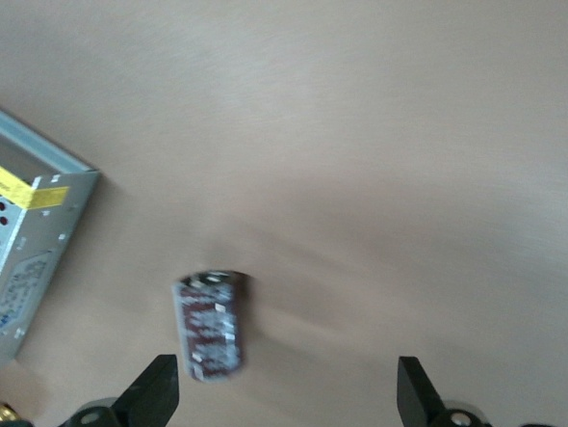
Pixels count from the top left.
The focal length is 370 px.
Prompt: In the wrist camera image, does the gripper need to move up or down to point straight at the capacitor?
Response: The gripper should go up.

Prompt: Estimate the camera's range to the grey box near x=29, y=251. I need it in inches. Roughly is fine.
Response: Maybe 7 inches.

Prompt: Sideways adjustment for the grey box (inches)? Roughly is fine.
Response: 5 inches left or so.

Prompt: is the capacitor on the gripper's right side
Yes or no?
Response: no

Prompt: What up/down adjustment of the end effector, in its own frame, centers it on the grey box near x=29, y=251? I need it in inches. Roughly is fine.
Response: Go 2 inches up.

